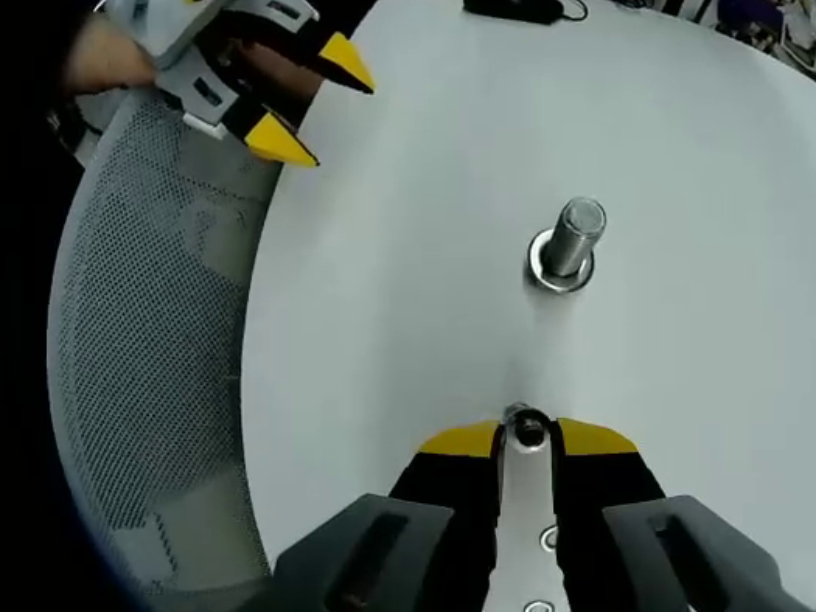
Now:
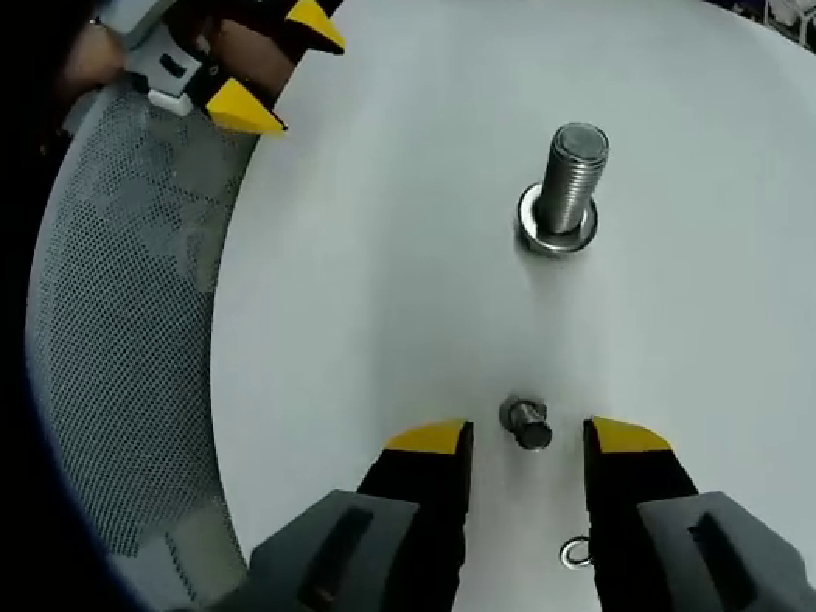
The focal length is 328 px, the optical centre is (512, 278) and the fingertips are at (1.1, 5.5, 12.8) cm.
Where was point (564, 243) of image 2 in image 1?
[565, 283]
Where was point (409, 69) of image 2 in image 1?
[432, 99]
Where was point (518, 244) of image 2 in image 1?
[526, 280]
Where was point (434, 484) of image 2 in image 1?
[467, 488]
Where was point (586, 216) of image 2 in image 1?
[585, 263]
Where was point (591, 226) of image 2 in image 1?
[588, 270]
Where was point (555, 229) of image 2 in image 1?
[558, 272]
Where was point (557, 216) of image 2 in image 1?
[560, 263]
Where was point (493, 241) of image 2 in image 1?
[505, 276]
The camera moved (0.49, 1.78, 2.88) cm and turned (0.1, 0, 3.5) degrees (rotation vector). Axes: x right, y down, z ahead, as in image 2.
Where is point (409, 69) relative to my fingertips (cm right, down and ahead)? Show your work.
Same point in image 1: (432, 99)
Lens distortion: too large to triangulate
Estimated depth ≈ 20.2 cm
Right of the camera ≈ -7.8 cm
Down from the camera ≈ -15.9 cm
Offset = (right, down, depth) - fingertips = (-7.8, -15.9, 20.2) - (1.1, 5.5, 12.8) = (-8.9, -21.4, 7.4) cm
If I closed now, would that point be between the fingertips? no
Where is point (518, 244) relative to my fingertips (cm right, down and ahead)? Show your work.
Same point in image 1: (526, 280)
Lens distortion: small
Corrected for the turn = (526, 280) rotated by (-0.1, 0, -3.5) degrees = (526, 280)
Disparity in y = 280 - 244 = 36 px
Pixels from centre = 280 - 278 = 2 px
Depth = (focal length * move down - pixels from centre * move ahead) / disparity = (328 * 1.78 - 2 * 2.88) / 36 = (583.84 - 5.76) / 36 = 578.08 / 36 = 16.1 cm
Right of the camera = (x - centre x) * depth / focal length = (518 - 512) * 16.1 / 328 = 0.3 cm
Down from the camera = (y - centre y) * depth / focal length = (244 - 278) * 16.1 / 328 = -1.7 cm
Offset = (right, down, depth) - fingertips = (0.3, -1.7, 16.1) - (1.1, 5.5, 12.8) = (-0.8, -7.2, 3.3) cm
If I closed now, would that point be between the fingertips? no
